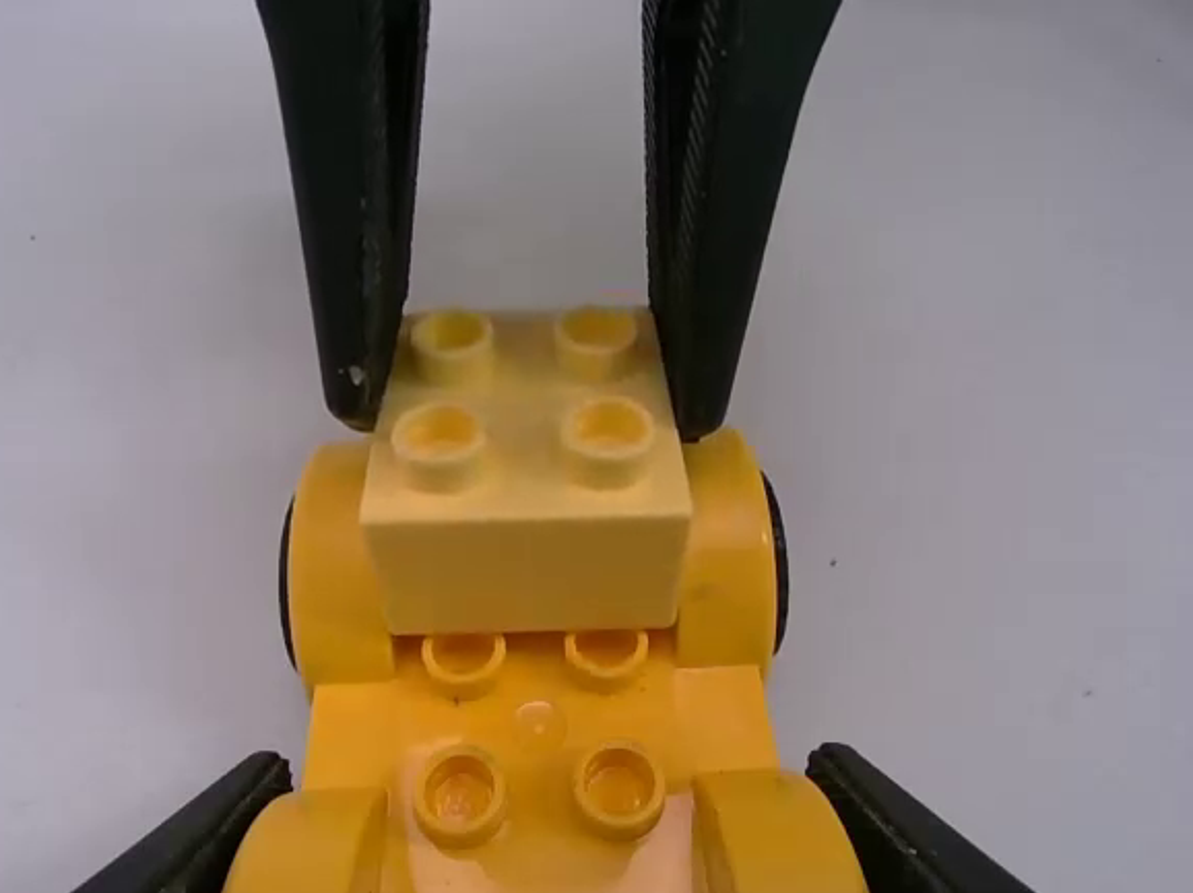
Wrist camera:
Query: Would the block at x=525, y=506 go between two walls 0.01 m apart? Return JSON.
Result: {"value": false}
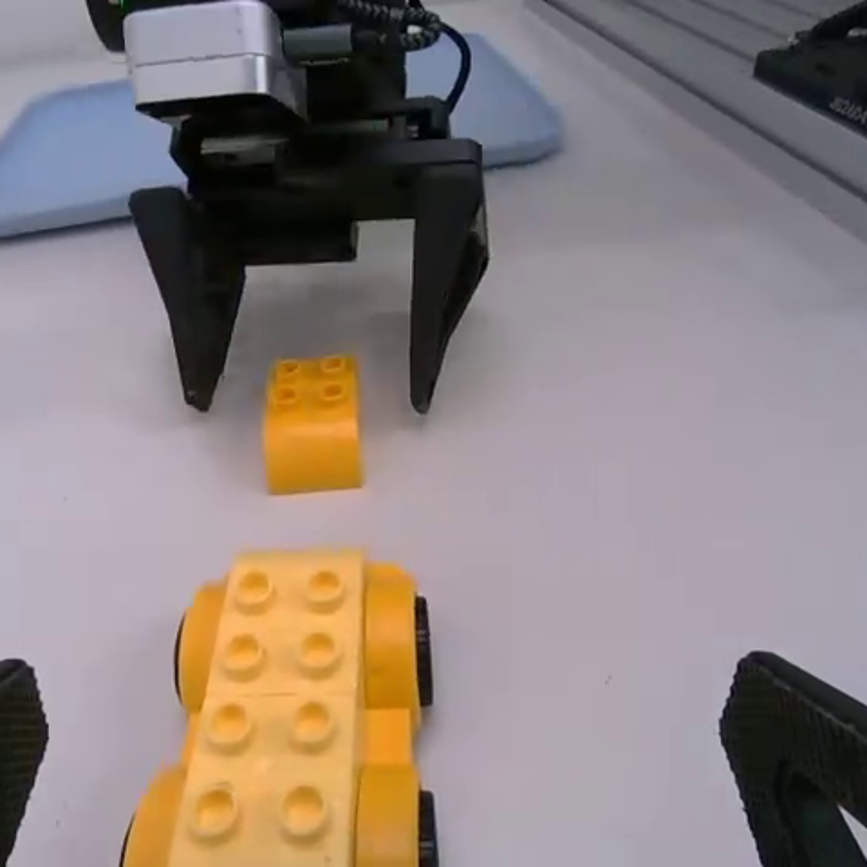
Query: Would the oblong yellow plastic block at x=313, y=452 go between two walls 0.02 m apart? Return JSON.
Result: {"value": false}
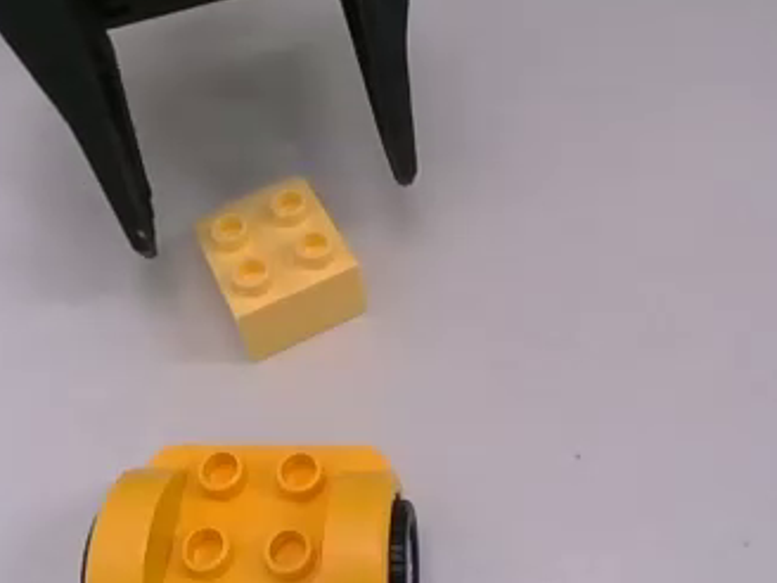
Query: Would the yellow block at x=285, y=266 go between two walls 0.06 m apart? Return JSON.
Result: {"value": true}
